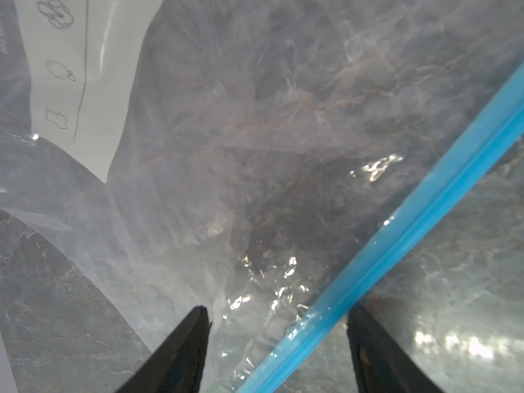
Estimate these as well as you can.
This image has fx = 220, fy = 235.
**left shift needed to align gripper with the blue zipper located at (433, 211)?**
no

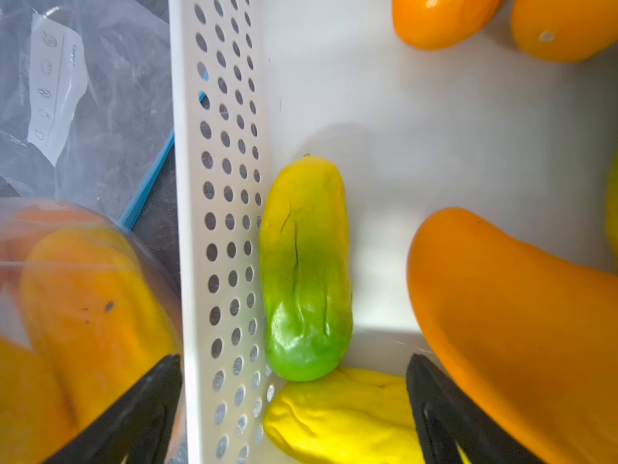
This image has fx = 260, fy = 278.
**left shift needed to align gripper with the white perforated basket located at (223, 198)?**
yes

